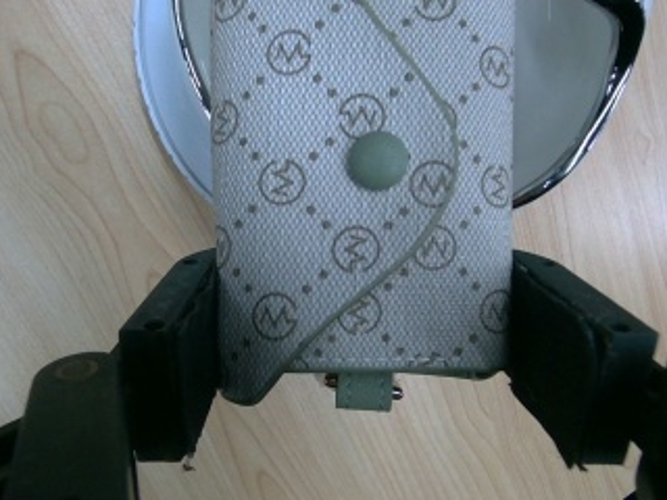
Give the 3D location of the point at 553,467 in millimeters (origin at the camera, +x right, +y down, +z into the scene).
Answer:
(144, 143, 298)

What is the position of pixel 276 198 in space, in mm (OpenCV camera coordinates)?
(-10, -9, 81)

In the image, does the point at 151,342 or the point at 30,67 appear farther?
the point at 30,67

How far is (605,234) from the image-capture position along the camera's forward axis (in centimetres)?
27.7

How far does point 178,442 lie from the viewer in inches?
2.77

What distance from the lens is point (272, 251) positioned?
82 mm

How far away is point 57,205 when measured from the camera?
0.179m

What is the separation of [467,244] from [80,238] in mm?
164

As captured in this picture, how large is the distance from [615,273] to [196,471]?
0.882ft

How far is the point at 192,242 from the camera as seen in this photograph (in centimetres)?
19.9

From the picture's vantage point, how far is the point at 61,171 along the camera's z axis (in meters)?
0.177

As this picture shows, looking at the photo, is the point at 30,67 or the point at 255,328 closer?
the point at 255,328

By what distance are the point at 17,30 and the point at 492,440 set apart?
1.028 feet

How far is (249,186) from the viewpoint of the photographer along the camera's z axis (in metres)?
0.081

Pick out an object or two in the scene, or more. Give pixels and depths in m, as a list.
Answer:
- grey key pouch [361, 188]: 0.081 m
- shallow white dish [163, 115]: 0.174 m

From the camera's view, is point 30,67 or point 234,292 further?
point 30,67

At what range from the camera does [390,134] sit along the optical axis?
81 mm

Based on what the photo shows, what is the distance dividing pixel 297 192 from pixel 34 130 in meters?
0.147
